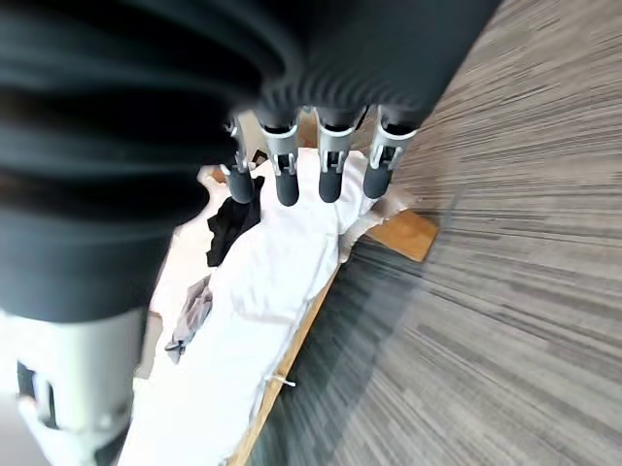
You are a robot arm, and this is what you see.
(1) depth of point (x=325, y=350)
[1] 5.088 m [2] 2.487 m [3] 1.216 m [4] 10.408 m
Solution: 3
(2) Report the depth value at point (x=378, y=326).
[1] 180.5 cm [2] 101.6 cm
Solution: 2
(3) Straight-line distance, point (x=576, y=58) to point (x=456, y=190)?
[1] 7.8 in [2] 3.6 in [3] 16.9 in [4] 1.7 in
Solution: 3
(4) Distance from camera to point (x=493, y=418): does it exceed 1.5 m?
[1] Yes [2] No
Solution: 2
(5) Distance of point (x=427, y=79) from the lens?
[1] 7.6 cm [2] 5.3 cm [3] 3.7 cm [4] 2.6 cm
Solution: 1
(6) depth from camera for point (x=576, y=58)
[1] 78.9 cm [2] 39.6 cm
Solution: 1
